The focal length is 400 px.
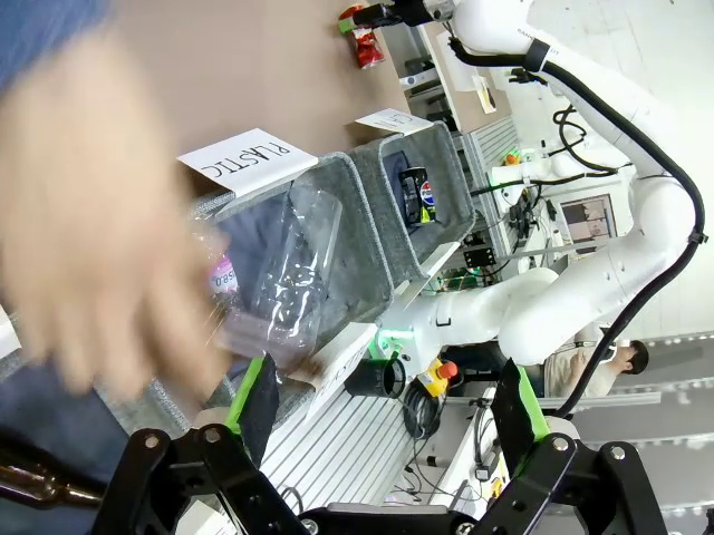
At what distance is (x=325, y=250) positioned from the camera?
568 mm

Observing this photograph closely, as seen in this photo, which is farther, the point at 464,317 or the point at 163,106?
the point at 464,317

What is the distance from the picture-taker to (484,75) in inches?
80.21

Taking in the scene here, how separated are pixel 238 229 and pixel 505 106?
7.992 feet

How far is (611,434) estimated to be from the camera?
8.268 ft

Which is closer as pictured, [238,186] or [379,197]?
[238,186]

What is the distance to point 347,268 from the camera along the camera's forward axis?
0.576 m

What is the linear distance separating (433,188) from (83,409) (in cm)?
73.5

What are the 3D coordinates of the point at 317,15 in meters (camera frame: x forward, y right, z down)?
(0.635, -0.073, -0.474)

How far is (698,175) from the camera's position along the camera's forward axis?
220.8 cm

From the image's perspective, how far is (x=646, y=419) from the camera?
7.940ft

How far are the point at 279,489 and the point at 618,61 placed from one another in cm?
328.4

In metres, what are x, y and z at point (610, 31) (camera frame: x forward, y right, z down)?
(2.190, 1.882, -1.797)

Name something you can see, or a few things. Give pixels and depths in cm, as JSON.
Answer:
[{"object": "Pepsi can", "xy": [423, 193], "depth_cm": 76.8}]

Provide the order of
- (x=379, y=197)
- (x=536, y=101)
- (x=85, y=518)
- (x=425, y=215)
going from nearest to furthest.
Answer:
(x=85, y=518)
(x=379, y=197)
(x=425, y=215)
(x=536, y=101)

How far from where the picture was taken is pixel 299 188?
527 millimetres

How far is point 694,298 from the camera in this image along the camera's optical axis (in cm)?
270.2

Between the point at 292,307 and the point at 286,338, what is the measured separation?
0.155 ft
